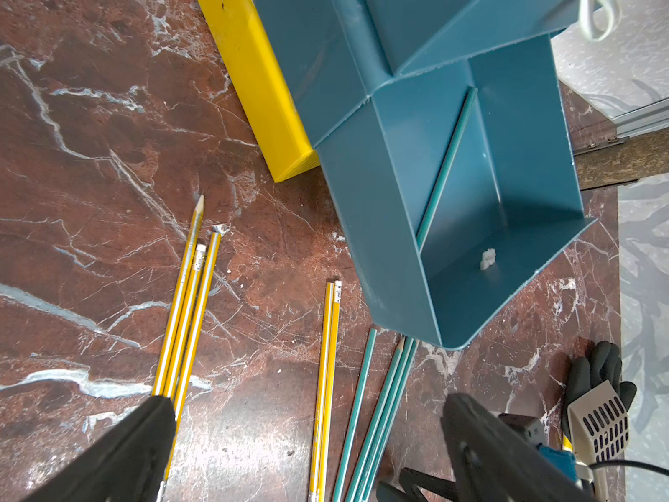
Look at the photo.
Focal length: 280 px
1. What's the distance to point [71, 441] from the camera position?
167mm
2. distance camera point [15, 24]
165mm
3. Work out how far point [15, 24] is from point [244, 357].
268mm
